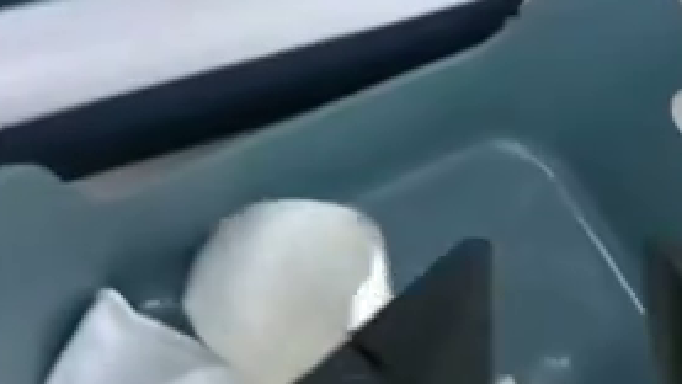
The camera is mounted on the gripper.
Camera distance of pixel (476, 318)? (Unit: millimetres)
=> 85 mm
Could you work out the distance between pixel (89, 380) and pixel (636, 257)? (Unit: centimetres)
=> 23.5 cm
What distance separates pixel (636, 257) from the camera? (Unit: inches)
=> 14.4 in
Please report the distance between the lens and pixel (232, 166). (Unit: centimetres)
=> 29.1 cm
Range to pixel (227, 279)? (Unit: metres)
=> 0.307 m
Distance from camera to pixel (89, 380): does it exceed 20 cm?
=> Yep
